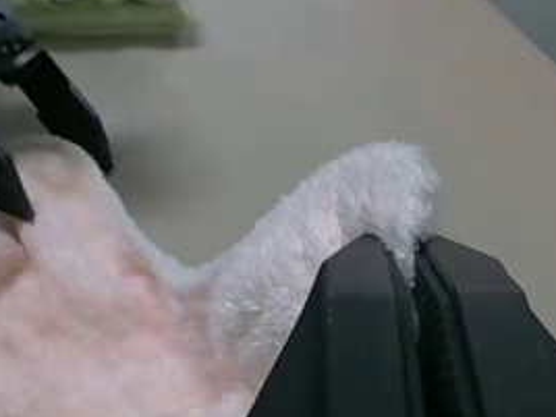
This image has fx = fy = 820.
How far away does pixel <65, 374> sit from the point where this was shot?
338 millimetres
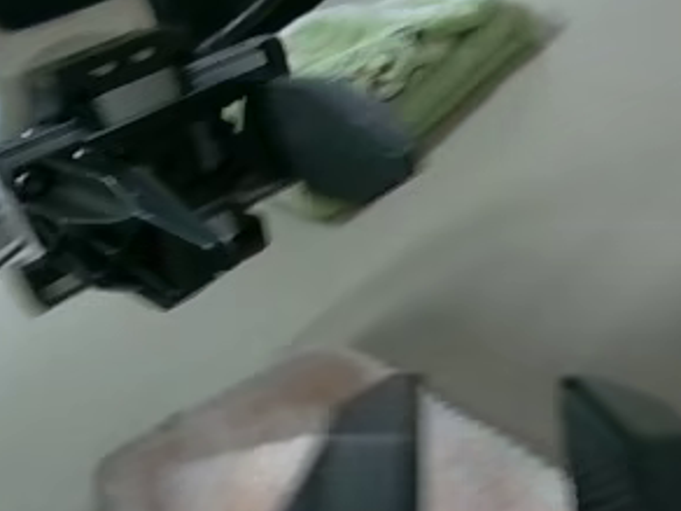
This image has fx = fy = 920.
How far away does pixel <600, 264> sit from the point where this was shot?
321 millimetres
